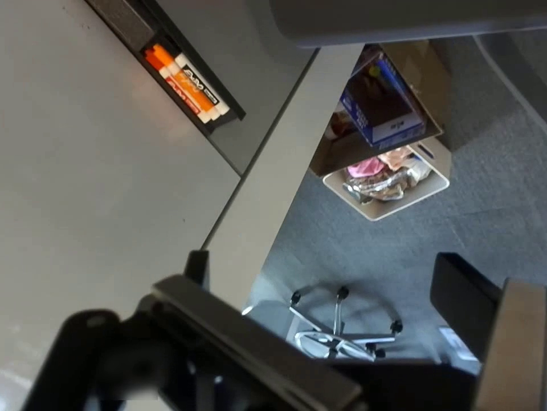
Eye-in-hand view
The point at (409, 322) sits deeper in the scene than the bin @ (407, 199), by 99 cm.
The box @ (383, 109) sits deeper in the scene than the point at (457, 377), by 125 cm.
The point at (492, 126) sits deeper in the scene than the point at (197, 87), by 93 cm.
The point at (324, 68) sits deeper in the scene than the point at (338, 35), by 27 cm.
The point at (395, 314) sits 266 cm from the camera.
